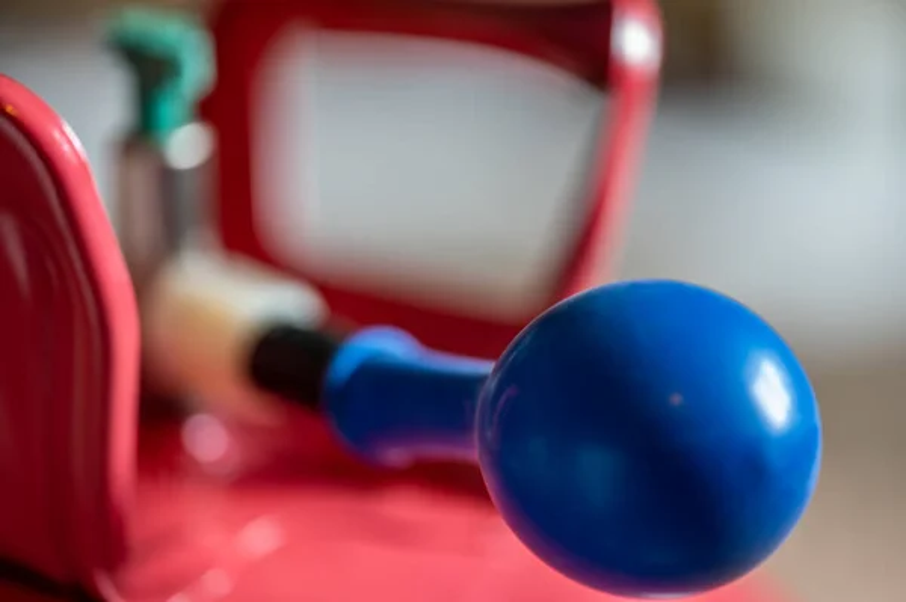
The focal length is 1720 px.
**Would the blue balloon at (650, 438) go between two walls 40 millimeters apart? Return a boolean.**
False

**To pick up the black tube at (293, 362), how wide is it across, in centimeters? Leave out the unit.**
1.8

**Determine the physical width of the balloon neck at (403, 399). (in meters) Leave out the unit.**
0.026

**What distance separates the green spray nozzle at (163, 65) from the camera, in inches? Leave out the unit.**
15.9

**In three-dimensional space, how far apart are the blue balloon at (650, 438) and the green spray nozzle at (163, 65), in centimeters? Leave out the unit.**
18.3

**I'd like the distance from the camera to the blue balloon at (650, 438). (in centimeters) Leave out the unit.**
27.0

